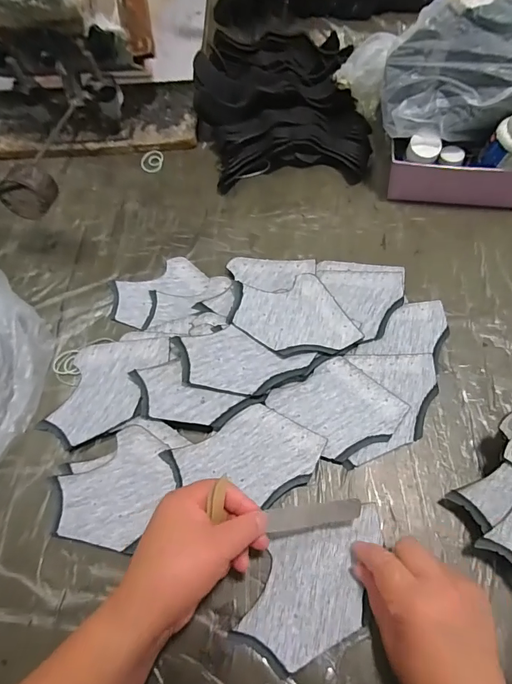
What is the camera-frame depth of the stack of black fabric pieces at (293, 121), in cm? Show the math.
Edges: (198, 117), (365, 118)
Physical size across the view ≈ 24.2 cm
Apparent size = √((365 − 198)² + (118 − 117)²) = 167 px
Focal length ≈ 410 px
Distance = focal length × physical size ÷ apparent size = 410 × 24.2 ÷ 167 = 59.4 cm
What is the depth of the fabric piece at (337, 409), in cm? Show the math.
Edges: (265, 401), (409, 408)
Physical size across the view ≈ 14.3 cm
Apparent size = √((409 − 265)² + (408 − 401)²) = 144 px
Distance = focal length × physical size ÷ apparent size = 410 × 14.3 ÷ 144 = 40.7 cm
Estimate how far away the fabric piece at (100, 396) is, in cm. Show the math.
Edges: (139, 331), (69, 446)
Physical size across the view ≈ 14.0 cm
Apparent size = √((139 − 69)² + (446 − 331)²) = 135 px
Distance = focal length × physical size ÷ apparent size = 410 × 14.0 ÷ 135 = 42.5 cm
